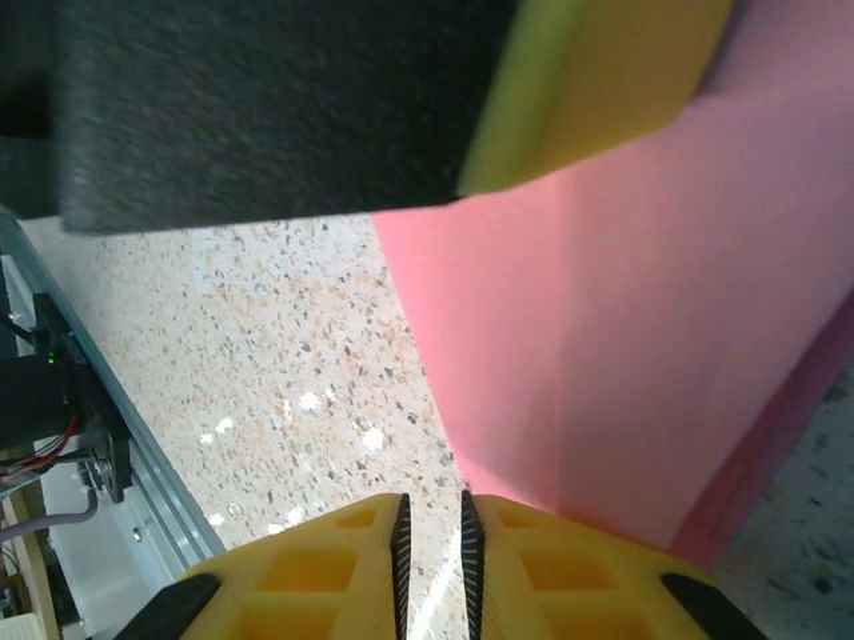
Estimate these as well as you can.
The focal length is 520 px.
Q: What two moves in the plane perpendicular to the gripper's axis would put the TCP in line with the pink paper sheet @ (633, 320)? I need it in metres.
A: Move the gripper 0.031 metres to the right and 0.037 metres up.
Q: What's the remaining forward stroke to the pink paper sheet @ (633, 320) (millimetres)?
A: Close to 6 millimetres.
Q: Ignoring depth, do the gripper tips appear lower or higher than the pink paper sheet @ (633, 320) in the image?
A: In the image, the gripper tips appear lower than the pink paper sheet @ (633, 320).
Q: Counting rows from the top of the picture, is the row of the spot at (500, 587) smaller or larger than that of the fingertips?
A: The row number is larger for the spot at (500, 587).
